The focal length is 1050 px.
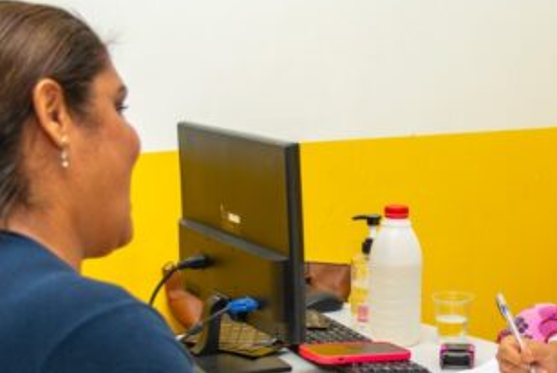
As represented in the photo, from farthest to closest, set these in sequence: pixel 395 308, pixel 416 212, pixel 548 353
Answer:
pixel 416 212 → pixel 395 308 → pixel 548 353

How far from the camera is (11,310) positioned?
0.97 m

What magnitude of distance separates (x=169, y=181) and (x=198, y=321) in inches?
17.0

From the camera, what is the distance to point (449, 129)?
2.93m

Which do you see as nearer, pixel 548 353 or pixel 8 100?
pixel 8 100

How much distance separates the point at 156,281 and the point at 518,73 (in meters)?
1.31

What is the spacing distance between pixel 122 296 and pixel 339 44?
1.77 m

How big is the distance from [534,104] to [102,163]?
7.30 ft

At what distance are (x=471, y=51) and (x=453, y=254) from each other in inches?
22.7

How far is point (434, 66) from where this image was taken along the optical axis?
9.42ft

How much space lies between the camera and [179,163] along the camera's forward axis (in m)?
2.22

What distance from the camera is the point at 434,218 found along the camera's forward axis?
2.92 m

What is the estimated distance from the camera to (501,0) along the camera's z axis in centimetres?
301

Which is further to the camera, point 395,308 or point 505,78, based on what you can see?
point 505,78

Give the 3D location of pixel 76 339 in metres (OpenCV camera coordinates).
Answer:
(-0.18, 0.13, 0.94)

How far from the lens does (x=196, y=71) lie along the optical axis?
7.98 ft

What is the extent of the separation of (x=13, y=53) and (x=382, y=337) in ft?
3.79

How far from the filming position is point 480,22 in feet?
9.75

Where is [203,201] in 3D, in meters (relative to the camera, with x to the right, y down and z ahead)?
(-0.14, 0.03, 2.10)

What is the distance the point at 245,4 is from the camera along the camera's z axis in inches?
98.4

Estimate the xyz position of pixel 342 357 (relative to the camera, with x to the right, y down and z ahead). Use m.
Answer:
(0.11, 0.30, 1.82)

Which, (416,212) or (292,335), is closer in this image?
(292,335)

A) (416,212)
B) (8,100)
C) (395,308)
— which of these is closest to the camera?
(8,100)
